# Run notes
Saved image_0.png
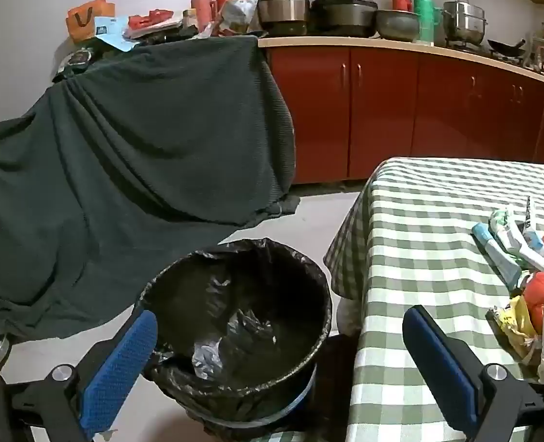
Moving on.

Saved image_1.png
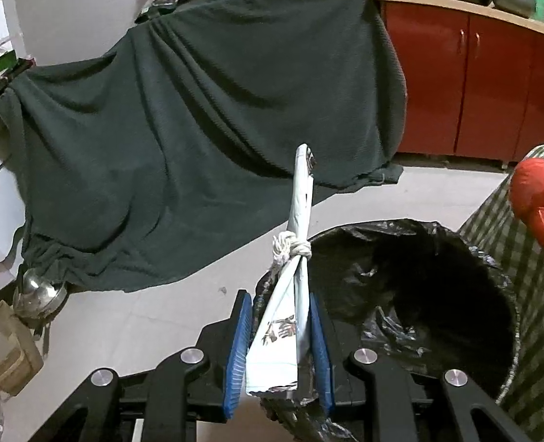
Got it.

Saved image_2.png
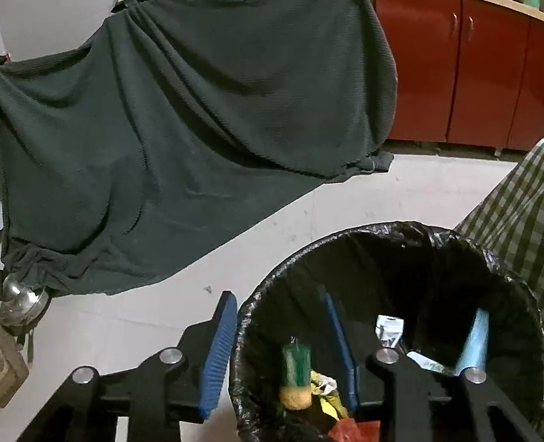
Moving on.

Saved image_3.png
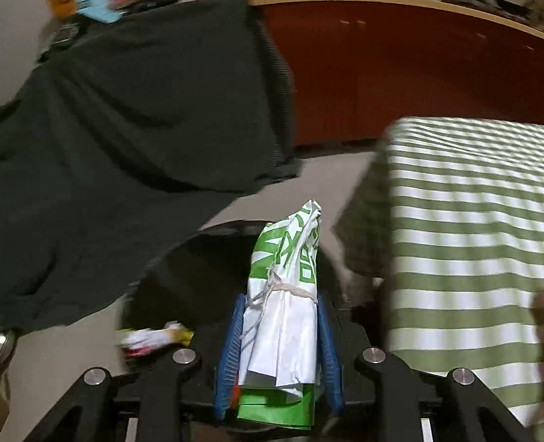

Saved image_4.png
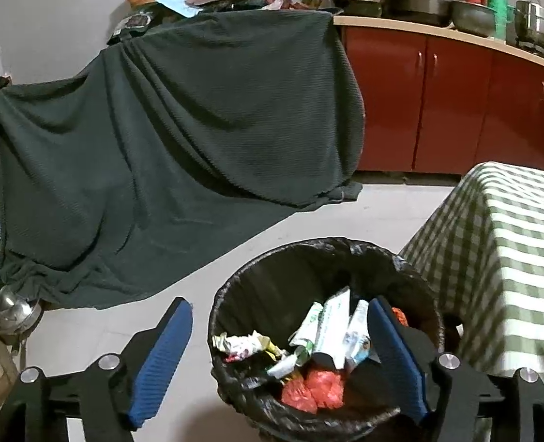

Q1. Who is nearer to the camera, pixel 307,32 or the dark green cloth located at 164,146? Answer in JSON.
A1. {"result": "pixel 307,32"}

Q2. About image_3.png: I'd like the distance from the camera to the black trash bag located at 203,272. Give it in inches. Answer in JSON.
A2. {"result_in": 13.6}

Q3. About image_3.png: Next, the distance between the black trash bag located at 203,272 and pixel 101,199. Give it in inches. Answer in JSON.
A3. {"result_in": 41.5}

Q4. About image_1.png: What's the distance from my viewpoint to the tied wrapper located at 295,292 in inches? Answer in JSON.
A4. {"result_in": 4.5}

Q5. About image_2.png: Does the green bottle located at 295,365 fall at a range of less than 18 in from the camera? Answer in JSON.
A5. {"result": true}

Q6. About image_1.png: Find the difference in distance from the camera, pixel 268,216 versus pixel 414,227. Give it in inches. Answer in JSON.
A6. {"result_in": 33.4}

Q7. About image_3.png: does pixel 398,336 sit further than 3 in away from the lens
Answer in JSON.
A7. {"result": true}

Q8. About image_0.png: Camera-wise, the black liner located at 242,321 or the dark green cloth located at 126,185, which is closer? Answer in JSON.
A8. {"result": "black liner"}

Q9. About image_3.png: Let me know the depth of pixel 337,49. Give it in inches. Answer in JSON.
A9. {"result_in": 40.8}

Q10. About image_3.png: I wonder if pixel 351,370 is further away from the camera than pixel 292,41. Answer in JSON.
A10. {"result": false}

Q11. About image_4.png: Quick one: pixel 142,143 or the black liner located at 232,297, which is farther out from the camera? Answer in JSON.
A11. {"result": "pixel 142,143"}

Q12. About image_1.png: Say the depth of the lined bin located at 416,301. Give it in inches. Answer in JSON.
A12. {"result_in": 11.2}

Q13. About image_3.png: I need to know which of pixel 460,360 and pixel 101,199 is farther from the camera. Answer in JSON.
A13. {"result": "pixel 101,199"}

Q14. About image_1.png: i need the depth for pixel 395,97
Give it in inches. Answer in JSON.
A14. {"result_in": 39.4}

